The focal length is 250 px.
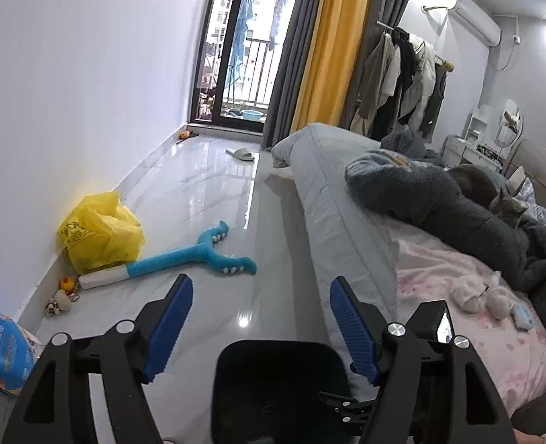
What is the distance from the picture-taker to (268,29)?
7.715 ft

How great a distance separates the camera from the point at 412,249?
395 mm

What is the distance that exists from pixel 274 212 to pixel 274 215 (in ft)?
0.067

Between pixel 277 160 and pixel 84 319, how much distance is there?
1.323m

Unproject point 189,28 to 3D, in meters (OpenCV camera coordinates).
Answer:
(-0.602, -1.436, 1.339)

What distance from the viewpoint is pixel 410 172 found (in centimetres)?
45.3

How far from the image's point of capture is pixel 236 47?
245.0cm

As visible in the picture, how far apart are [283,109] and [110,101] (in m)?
1.365

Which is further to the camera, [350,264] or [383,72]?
[383,72]

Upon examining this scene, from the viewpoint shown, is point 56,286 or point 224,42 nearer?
point 56,286

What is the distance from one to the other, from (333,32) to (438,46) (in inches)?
48.22

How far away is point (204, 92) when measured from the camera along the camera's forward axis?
201.1 centimetres

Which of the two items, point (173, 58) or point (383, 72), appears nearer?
point (173, 58)

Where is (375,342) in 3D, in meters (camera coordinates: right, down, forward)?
(0.037, 0.043, 0.075)

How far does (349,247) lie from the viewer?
0.542 metres

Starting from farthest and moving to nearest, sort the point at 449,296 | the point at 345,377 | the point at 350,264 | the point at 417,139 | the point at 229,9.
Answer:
the point at 229,9 > the point at 417,139 > the point at 350,264 > the point at 345,377 > the point at 449,296

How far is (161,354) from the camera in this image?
7.3cm

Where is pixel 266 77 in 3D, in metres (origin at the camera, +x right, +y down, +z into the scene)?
(-0.058, -1.860, 2.795)

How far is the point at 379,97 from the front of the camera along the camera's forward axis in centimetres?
161.4

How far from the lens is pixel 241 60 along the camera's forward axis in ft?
8.515

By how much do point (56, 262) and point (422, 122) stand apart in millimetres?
2606

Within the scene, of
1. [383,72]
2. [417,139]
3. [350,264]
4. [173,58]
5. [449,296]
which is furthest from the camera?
[383,72]

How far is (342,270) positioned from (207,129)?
6.419ft
